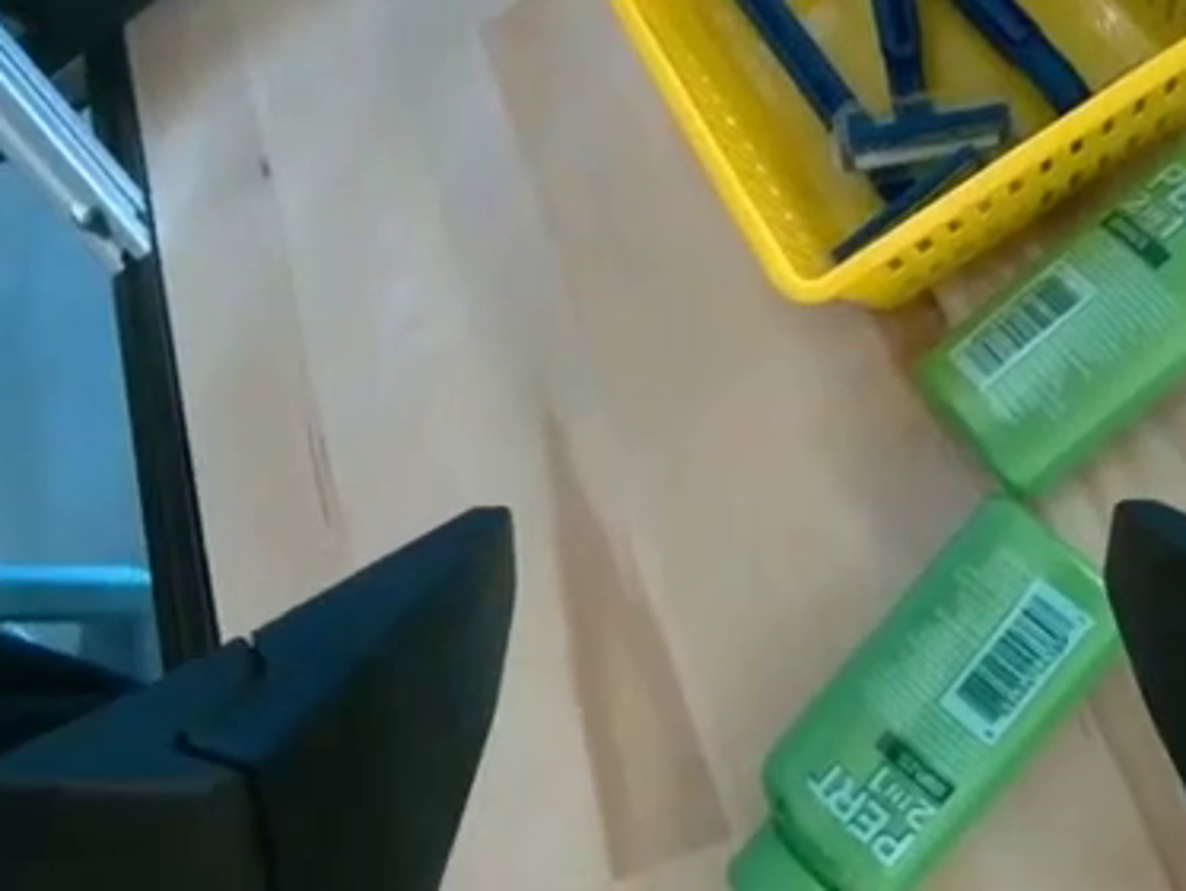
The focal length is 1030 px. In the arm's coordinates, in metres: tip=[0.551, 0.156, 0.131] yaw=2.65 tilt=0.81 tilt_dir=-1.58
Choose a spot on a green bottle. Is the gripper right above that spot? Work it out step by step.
Green bottle: at (961, 679)
Spot straight below the gripper: (1023, 617)
Offset right in the picture ≈ -0.012 m
Offset up in the picture ≈ -0.011 m
Picture right, in the arm's axes = (cos(yaw), sin(yaw)) = (cos(2.65), sin(2.65)) = (-0.882, 0.472)
Picture up, in the arm's axes = (-sin(yaw), cos(yaw)) = (-0.472, -0.882)
Move = offset right · picture right + offset up · picture up = -0.012 · (-0.882, 0.472) + (-0.011) · (-0.472, -0.882) = (0.016, 0.004) m
Goal = tip + move = (0.551, 0.156) + (0.016, 0.004) = (0.567, 0.160) m
Length of the move = √(0.016² + 0.004²) = 0.016 m
Lined up (within 0.02 m)? 0.016 < 0.02, so yes
